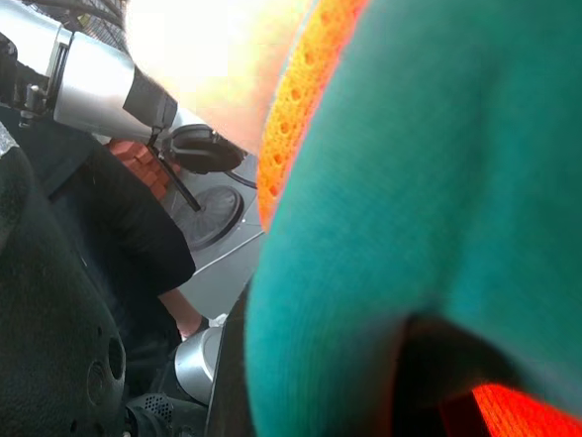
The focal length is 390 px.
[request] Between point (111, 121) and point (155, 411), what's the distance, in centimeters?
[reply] approx. 24.9 cm
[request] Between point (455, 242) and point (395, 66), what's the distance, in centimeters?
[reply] approx. 2.5 cm
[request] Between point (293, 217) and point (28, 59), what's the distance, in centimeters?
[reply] approx. 27.4 cm
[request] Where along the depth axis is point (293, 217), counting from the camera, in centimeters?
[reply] approx. 5.5 cm
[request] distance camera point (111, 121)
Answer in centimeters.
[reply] approx. 28.7 cm
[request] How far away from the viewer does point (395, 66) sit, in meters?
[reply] approx. 0.051 m
